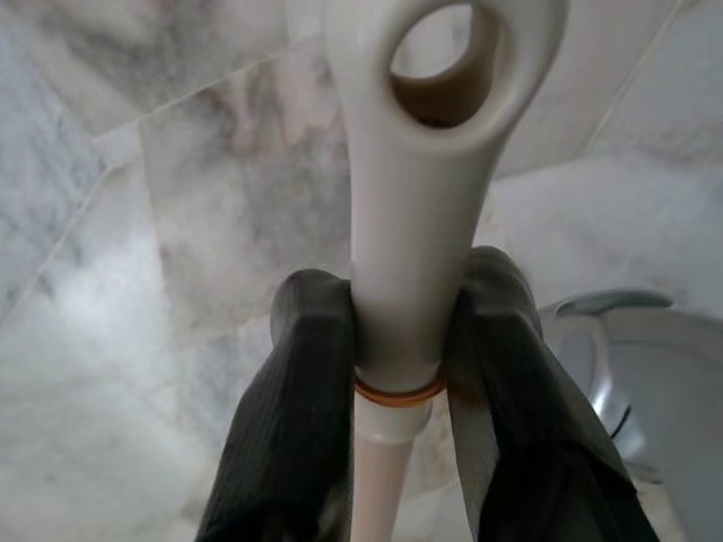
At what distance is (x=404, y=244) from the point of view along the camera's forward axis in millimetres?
71

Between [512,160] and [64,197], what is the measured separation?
629mm

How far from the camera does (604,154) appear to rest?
588mm

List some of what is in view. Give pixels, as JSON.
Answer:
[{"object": "pale plastic handle", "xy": [435, 158]}, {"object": "grey pan", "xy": [633, 361]}]

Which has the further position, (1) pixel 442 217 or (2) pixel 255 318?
(2) pixel 255 318

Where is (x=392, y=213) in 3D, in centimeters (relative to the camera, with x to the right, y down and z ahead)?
(0.4, -0.8, 6.7)

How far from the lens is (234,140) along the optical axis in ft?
2.057

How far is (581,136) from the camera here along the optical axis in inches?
23.20

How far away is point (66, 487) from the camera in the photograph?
707 mm

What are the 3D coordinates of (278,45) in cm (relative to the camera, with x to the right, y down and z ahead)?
(-11.6, -29.9, 60.8)

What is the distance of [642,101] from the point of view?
58.0 centimetres

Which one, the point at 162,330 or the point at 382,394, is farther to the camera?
the point at 162,330

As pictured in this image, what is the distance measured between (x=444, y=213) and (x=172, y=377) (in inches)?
27.19

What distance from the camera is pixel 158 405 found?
676mm

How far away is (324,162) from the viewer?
24.34 inches

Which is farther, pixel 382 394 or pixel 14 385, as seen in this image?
pixel 14 385

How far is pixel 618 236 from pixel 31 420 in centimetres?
89.3

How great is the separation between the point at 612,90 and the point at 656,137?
0.081 m
